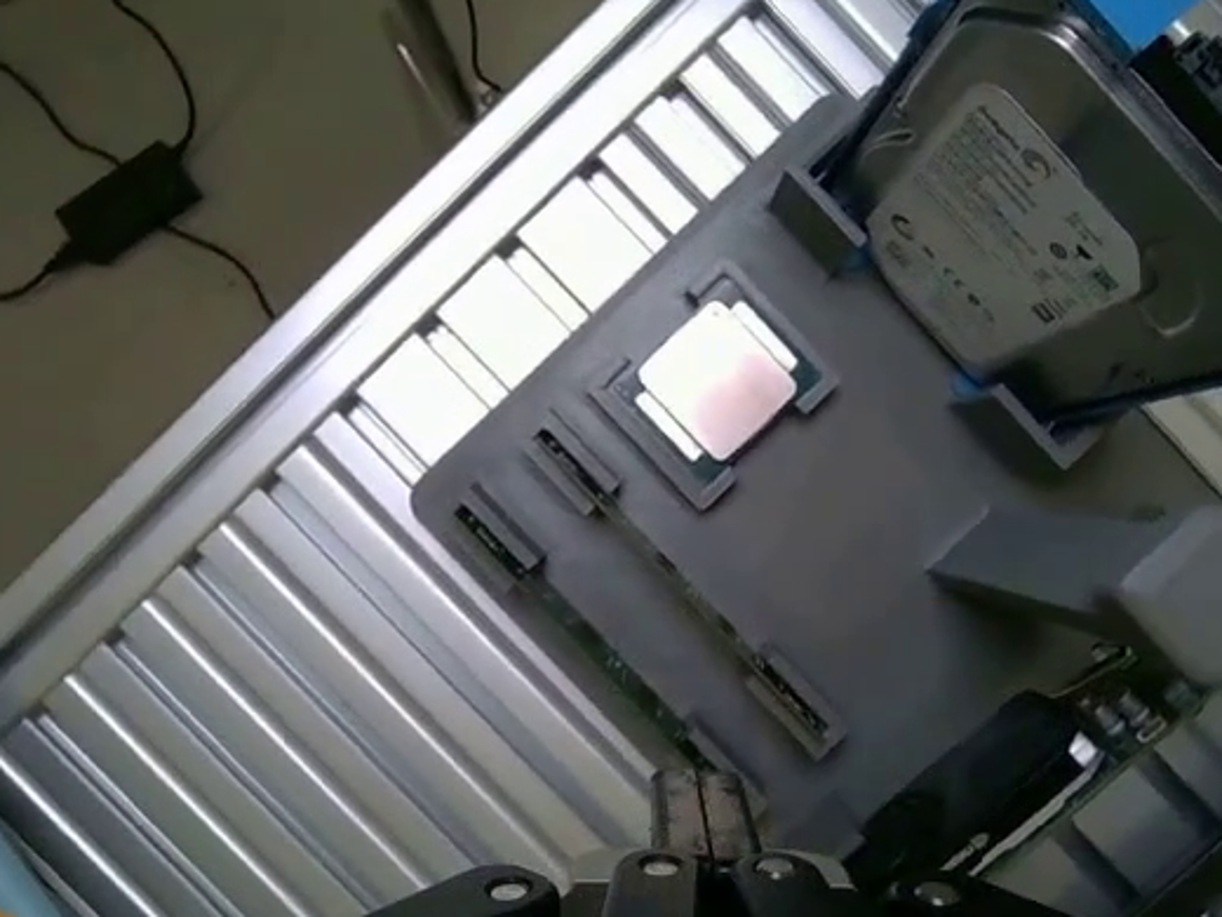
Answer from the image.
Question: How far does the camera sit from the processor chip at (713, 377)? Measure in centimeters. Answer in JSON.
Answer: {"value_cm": 30.5}

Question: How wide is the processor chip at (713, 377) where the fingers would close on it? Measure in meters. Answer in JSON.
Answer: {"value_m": 0.039}

